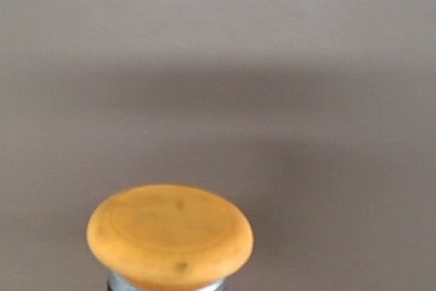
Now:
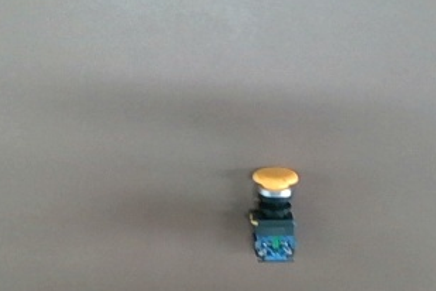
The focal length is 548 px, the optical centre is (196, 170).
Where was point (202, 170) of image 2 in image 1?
[272, 210]
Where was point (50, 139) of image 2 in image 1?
[64, 180]
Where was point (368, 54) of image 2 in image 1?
out of view
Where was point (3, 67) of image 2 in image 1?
out of view
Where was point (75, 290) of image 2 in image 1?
out of view
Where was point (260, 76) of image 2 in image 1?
[348, 78]
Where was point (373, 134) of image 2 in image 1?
out of view
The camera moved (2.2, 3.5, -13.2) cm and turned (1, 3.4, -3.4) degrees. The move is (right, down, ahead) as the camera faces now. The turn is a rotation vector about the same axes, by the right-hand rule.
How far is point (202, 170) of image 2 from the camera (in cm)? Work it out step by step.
Match in image 1: (272, 210)
Lens distortion: small
Corrected for the turn = (272, 210) rotated by (-1, -3.4, 3.4) degrees = (236, 223)
Shift in y = 223 − 170 = 53 px
Pixels from centre = 223 − 170 = 53 px
Depth = (focal length × move down − pixels from centre × move ahead) / shift = (548 × 3.5 − 53 × (-13.2)) / 53 = (1918 − (-699.6)) / 53 = 2617.6 / 53 = 49.4 cm
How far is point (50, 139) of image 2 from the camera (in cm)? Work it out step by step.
Match in image 1: (64, 180)
Lens distortion: small
Corrected for the turn = (64, 180) rotated by (-1, -3.4, 3.4) degrees = (28, 181)
Shift in y = 181 − 139 = 42 px
Pixels from centre = 181 − 170 = 11 px
Depth = (focal length × move down − pixels from centre × move ahead) / shift = (548 × 3.5 − 11 × (-13.2)) / 42 = (1918 − (-145.2)) / 42 = 2063.2 / 42 = 49.1 cm
